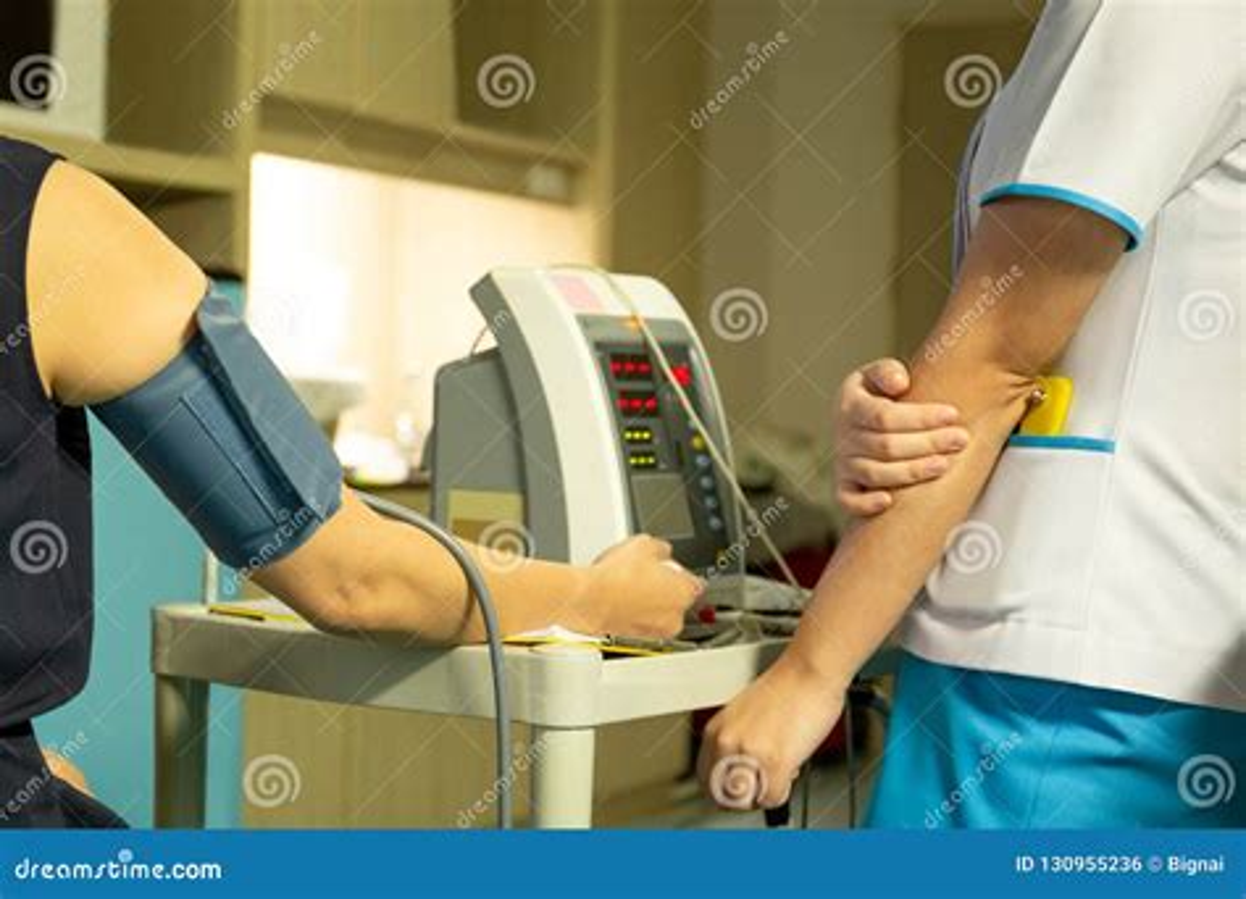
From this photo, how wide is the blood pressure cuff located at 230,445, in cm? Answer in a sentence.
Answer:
Edge to edge, the blood pressure cuff located at 230,445 spans 13.7 centimeters.
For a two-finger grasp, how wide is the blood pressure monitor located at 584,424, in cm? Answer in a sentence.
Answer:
The real width of the blood pressure monitor located at 584,424 is roughly 24.2 centimeters.
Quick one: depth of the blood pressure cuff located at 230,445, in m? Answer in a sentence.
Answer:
Measured from the camera, the blood pressure cuff located at 230,445 is 1.579 meters away.
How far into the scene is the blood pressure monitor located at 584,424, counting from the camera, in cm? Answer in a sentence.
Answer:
Measured from the camera, the blood pressure monitor located at 584,424 is 200.2 centimeters away.
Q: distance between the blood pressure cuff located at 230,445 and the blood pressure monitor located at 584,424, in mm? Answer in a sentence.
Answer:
The estimated distance from the blood pressure monitor located at 584,424 to the blood pressure cuff located at 230,445 is 472 millimeters.
